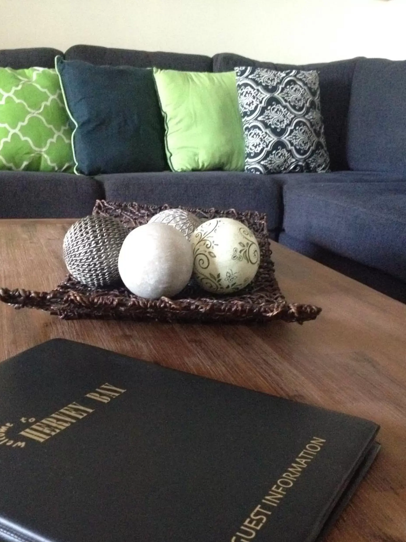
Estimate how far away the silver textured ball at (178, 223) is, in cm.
85.7
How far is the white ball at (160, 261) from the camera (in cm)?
69.5
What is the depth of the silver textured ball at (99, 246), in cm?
75.8
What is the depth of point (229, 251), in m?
0.744
